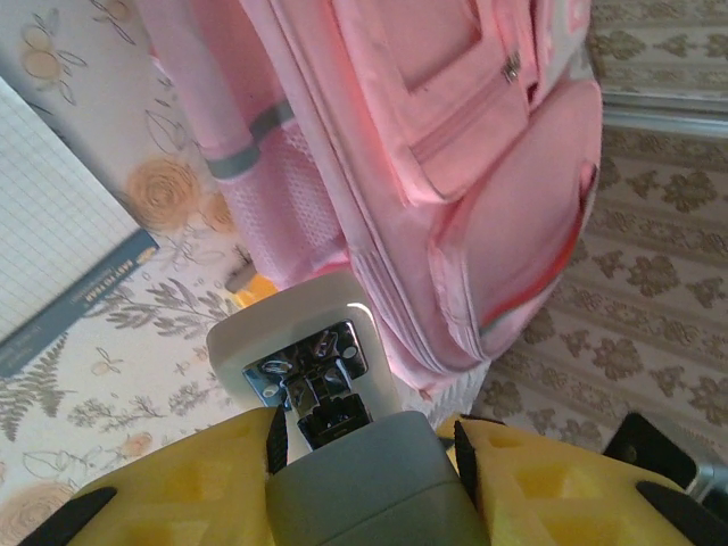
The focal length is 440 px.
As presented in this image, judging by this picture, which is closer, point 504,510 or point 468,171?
point 504,510

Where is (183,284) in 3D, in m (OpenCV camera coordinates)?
(-0.113, 0.007, 0.270)

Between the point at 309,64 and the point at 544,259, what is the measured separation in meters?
0.230

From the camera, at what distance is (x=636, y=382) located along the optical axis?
0.668 m

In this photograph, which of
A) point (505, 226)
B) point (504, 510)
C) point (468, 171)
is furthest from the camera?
point (505, 226)

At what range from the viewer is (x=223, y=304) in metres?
0.298

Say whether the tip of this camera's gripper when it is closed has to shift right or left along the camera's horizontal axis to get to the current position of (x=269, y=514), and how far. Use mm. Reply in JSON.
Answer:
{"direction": "left", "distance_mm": 18}

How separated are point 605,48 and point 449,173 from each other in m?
0.594

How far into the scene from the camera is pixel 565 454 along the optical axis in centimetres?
7.1

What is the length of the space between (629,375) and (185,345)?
0.659m

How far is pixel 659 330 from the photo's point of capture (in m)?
0.665

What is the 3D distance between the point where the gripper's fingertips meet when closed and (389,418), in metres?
0.016

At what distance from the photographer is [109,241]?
21.8cm

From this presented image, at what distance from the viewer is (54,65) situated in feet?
0.621

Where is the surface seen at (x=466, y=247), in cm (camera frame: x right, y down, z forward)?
(5.6, -1.5, 25.3)

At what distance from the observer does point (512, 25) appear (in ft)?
0.786

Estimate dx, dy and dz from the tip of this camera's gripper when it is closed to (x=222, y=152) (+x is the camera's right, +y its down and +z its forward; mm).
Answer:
(-62, -85, 90)

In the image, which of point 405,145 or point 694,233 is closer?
point 405,145

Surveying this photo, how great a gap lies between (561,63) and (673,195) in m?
0.527

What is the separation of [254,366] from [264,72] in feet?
0.471

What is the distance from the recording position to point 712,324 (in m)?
0.631

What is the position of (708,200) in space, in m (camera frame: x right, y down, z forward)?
(0.516, -0.111, 0.664)

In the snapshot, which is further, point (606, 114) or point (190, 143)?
point (606, 114)

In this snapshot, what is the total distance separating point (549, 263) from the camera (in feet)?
1.093

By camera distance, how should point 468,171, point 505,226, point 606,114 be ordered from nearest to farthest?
point 468,171
point 505,226
point 606,114

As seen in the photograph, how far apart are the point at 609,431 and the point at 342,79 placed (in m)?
0.700

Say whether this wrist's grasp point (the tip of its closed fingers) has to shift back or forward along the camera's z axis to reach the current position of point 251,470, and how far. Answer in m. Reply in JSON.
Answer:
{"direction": "back", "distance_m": 0.026}
